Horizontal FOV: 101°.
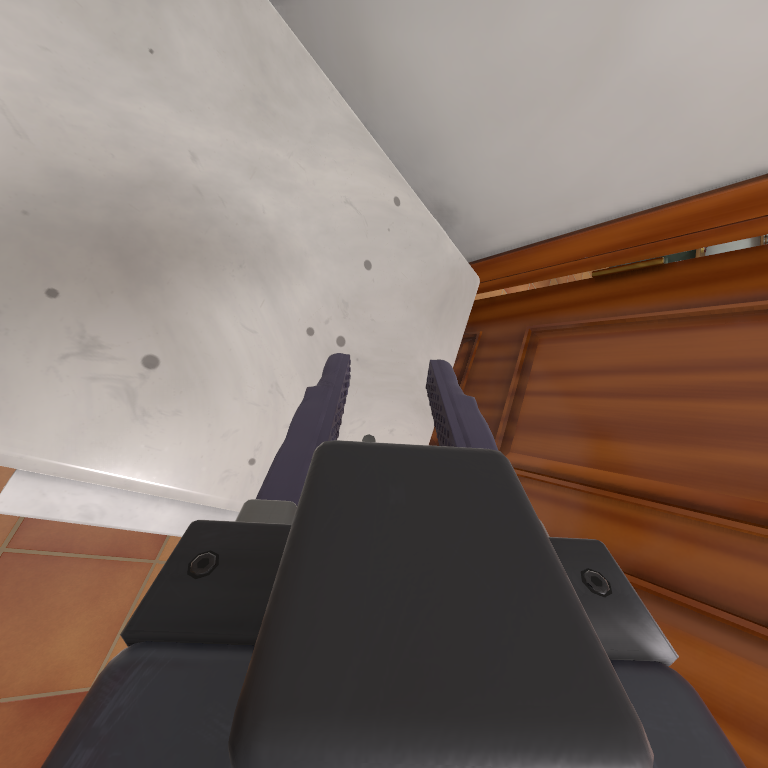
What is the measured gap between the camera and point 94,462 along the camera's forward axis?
0.820 ft

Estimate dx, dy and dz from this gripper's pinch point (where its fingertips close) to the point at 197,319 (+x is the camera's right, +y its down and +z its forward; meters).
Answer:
(-0.176, -0.053, 0.126)

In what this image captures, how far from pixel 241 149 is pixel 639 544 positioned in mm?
623

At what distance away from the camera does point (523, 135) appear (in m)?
0.43

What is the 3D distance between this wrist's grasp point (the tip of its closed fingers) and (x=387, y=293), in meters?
0.31

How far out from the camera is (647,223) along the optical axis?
47.2 centimetres

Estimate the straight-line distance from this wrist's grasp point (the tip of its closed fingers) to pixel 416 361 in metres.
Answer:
0.33

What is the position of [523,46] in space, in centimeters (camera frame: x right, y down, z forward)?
(15.6, -37.6, 35.3)

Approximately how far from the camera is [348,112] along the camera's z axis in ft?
1.31

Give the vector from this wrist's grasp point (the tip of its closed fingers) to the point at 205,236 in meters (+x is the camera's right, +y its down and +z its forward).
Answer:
(-0.170, -0.131, 0.128)

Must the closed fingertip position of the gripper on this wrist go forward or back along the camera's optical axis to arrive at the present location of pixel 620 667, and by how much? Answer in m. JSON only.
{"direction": "back", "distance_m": 0.124}

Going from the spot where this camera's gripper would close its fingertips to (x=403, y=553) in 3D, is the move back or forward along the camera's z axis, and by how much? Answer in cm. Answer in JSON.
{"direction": "back", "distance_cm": 13.4}

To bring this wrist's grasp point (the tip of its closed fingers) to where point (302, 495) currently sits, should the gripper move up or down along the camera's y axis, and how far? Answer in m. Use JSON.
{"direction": "down", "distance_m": 0.022}

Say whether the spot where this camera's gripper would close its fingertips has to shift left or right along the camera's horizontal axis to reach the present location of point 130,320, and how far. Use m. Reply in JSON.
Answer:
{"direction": "left", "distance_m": 0.213}

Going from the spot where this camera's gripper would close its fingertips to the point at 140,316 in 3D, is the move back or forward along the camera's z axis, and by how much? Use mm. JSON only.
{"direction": "forward", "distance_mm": 98}

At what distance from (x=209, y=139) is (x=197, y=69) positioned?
59mm

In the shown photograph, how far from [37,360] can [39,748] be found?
1310 millimetres

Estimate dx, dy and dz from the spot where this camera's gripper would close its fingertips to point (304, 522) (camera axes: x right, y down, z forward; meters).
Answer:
(-0.012, 0.023, -0.132)

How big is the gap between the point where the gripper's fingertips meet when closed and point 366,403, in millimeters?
266

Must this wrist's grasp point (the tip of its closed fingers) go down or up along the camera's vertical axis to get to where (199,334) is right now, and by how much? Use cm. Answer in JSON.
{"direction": "up", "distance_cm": 3.9}
